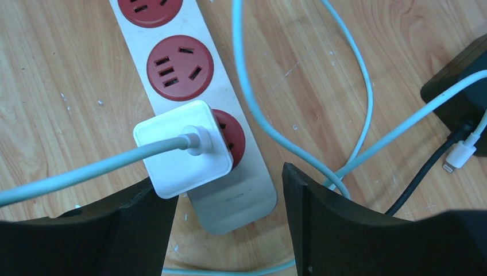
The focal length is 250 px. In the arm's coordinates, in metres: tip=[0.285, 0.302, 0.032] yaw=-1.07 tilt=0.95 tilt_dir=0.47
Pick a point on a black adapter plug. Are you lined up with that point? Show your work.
Black adapter plug: pixel (466, 107)
Spot straight below the gripper: (231, 168)
Gap right in the image ≈ 0.136 m
Gap up in the image ≈ 0.035 m
Image right, in the arm's axes = (cos(yaw), sin(yaw)) = (cos(-1.07), sin(-1.07)) = (0.480, -0.877)
Image up, in the arm's axes = (-sin(yaw), cos(yaw)) = (0.877, 0.480)
Move = gap right · image right + gap up · image up = 0.136 · (0.480, -0.877) + 0.035 · (0.877, 0.480) = (0.096, -0.102) m
New position = tip + move = (0.285, 0.302) + (0.096, -0.102) = (0.381, 0.200) m
Length of the move = √(0.096² + (-0.102)²) = 0.140 m
Lined up (within 0.02 m)? 0.140 ≥ 0.02, so no
